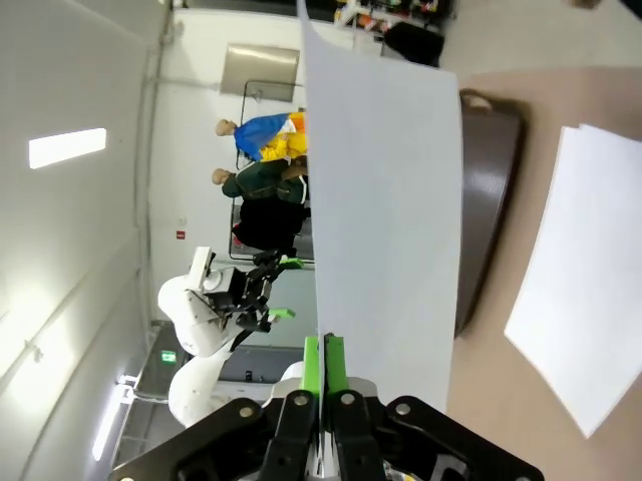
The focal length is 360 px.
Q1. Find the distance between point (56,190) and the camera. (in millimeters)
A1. The depth is 2042 millimeters.

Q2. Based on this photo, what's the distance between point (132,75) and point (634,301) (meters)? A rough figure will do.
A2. They're about 4.01 meters apart.

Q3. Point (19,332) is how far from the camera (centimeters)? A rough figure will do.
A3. Around 160 centimeters.

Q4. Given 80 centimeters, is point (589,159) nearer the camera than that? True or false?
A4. True.

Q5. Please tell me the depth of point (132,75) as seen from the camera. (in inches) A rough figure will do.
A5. 119 inches, roughly.

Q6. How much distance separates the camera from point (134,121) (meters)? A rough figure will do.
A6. Somewhere near 3.33 meters.

